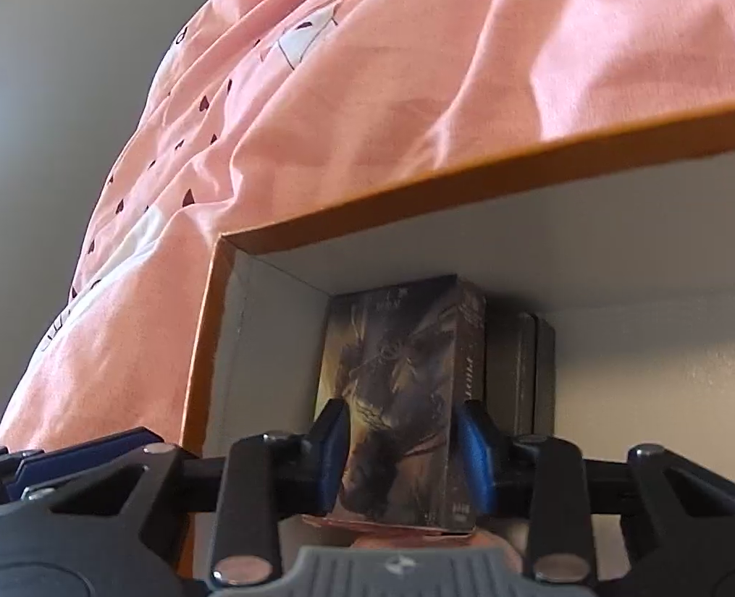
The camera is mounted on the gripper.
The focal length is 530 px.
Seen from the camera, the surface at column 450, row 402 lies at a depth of 16.9 cm.
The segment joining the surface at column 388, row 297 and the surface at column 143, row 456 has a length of 12.2 cm.
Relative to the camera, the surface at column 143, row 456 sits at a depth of 9.0 cm.
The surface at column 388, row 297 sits 19.8 cm from the camera.
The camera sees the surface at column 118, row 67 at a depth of 124.6 cm.
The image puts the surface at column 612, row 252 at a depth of 15.1 cm.
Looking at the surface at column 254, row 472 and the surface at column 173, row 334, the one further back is the surface at column 173, row 334.
